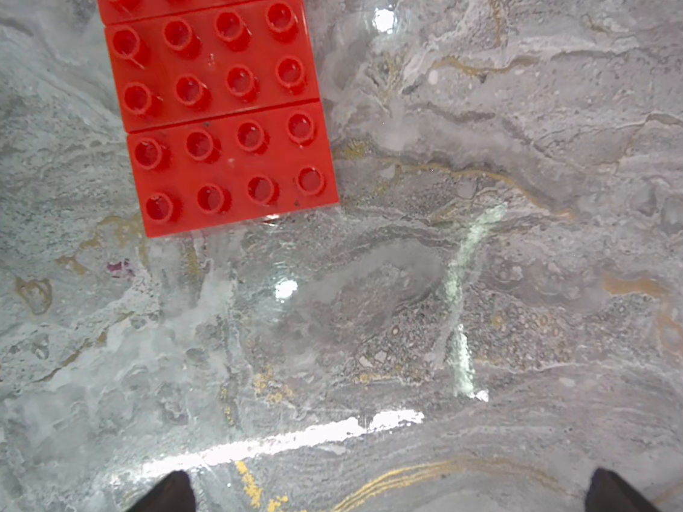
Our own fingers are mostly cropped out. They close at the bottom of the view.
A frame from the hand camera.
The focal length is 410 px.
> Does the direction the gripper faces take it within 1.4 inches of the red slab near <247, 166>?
no
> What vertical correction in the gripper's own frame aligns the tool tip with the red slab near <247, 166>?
up by 2.1 inches
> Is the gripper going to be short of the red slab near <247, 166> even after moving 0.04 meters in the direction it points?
yes
